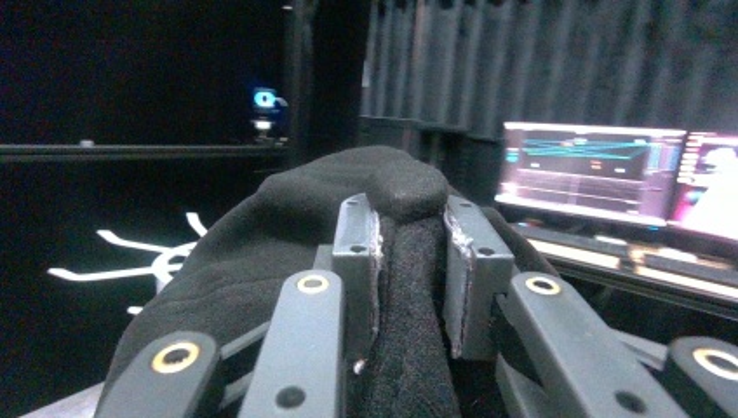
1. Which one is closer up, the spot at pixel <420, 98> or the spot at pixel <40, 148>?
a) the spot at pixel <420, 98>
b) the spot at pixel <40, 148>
b)
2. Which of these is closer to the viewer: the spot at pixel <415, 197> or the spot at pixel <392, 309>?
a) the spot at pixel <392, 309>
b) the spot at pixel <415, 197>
a)
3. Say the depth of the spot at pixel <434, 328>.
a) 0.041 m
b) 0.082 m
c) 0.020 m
b)
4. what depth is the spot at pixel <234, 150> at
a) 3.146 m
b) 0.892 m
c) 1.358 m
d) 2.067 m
c)
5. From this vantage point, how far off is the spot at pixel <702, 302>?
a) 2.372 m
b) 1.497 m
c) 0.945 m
c)
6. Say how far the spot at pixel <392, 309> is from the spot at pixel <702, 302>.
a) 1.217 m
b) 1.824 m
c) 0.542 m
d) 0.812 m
a)
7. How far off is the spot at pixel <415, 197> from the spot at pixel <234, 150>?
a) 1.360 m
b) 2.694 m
a)
